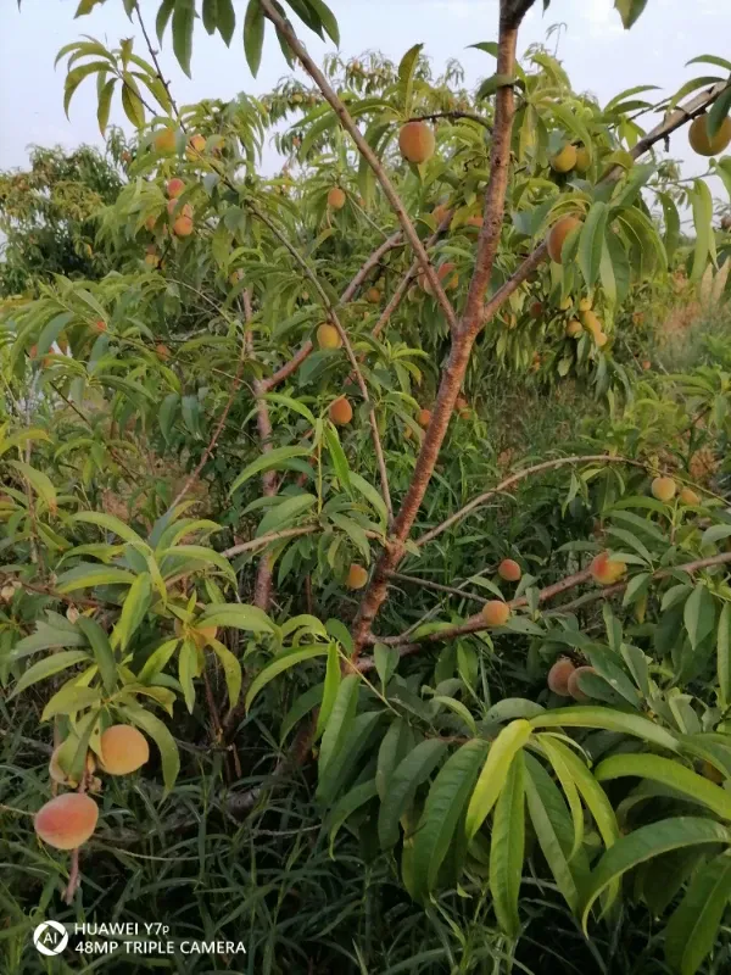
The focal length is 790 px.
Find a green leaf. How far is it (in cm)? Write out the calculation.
Location: (509, 847)
Edges: (504, 930), (519, 752)
Apparent size = sqrt((519 - 504)^2 + (930 - 752)^2) = 179 px
Physical size: about 13.1 cm
Distance = focal length * physical size / apparent size = 790 * 13.1 / 179 = 57.8 cm
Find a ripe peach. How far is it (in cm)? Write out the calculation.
Location: (67, 820)
Edges: (38, 835), (98, 806)
Apparent size = sqrt((98 - 38)^2 + (835 - 806)^2) = 67 px
Physical size: about 6.1 cm
Distance = focal length * physical size / apparent size = 790 * 6.1 / 67 = 71.9 cm
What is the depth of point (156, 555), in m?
0.763
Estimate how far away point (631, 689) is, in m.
0.794
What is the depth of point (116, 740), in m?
0.695
